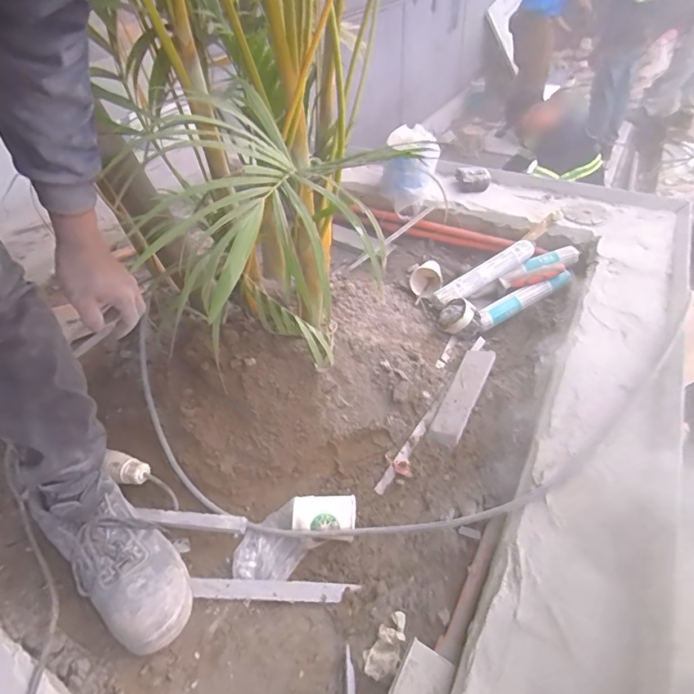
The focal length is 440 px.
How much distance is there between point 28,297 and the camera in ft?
1.443

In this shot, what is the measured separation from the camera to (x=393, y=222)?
4.196 ft

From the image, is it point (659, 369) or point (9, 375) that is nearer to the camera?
point (9, 375)

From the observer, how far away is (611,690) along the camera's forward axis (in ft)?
1.431

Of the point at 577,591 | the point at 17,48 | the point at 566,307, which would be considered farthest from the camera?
the point at 566,307

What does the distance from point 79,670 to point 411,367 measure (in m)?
0.673

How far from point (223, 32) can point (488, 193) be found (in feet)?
3.017

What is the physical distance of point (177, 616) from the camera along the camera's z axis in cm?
56.6

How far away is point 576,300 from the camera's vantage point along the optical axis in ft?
3.096

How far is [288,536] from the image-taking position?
26.55 inches

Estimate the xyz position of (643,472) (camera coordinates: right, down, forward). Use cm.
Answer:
(39.1, 16.5, 58.0)

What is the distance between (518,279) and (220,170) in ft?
2.581

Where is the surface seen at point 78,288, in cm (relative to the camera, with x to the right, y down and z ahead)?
(-30.5, -6.6, 50.0)

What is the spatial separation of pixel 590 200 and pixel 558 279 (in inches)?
11.72

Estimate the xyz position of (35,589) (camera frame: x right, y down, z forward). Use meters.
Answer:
(-0.436, 0.339, 0.616)

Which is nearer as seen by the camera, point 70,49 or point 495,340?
point 70,49

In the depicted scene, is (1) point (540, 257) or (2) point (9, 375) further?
(1) point (540, 257)

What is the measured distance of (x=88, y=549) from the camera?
22.76 inches

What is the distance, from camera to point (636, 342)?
2.695 ft

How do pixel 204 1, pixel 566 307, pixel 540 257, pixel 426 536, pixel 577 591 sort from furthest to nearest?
1. pixel 540 257
2. pixel 566 307
3. pixel 426 536
4. pixel 204 1
5. pixel 577 591

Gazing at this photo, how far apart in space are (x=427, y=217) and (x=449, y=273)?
185mm

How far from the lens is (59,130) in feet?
1.332

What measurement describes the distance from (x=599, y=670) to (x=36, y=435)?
65.3 cm
